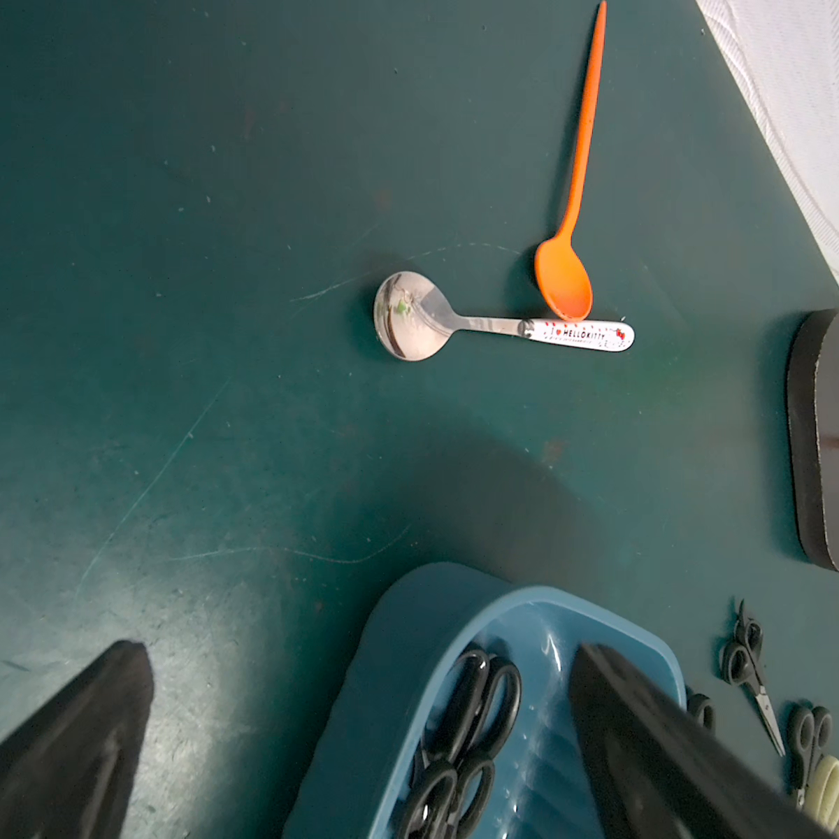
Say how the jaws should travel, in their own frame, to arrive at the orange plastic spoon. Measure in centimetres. right: 10.6, up: 3.4 and forward: 19.0
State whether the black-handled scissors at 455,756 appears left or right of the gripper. right
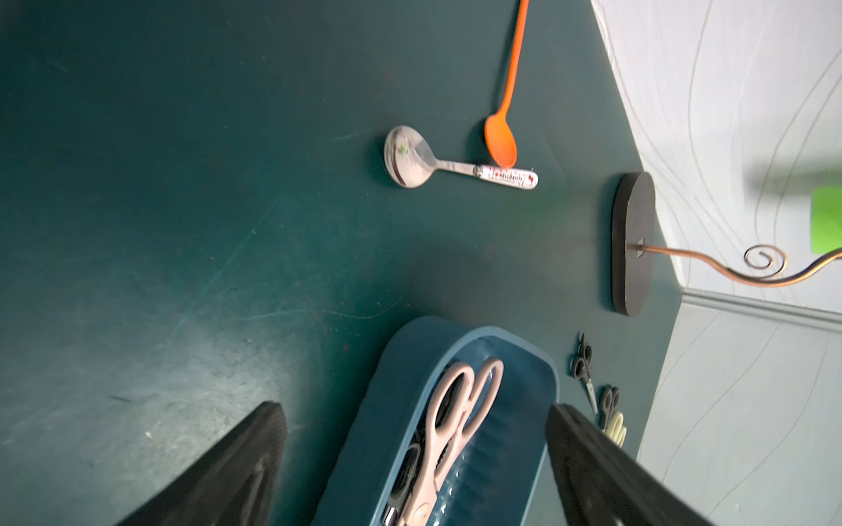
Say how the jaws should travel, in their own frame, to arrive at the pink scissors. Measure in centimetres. right: 2.1, down: 12.6 and forward: 7.6
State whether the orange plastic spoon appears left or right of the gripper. right
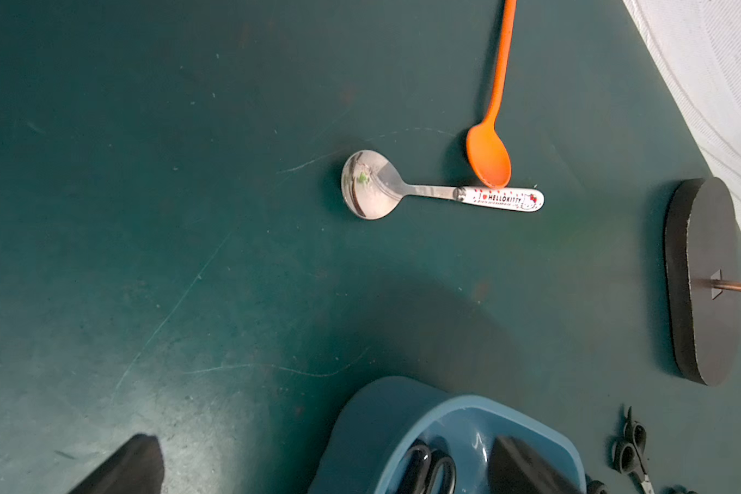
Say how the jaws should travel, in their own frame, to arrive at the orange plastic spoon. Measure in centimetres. right: 10.8, up: 3.5 and forward: 18.9
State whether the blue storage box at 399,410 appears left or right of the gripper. right
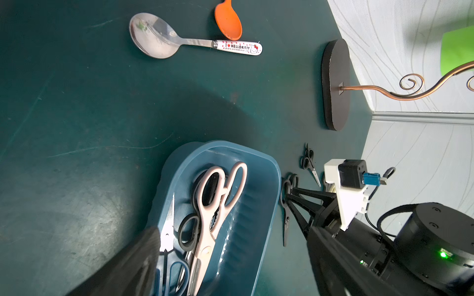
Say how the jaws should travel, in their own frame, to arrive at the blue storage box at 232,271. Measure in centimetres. left: 0.3, down: 19.6 and forward: 8.4
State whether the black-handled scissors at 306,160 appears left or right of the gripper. right
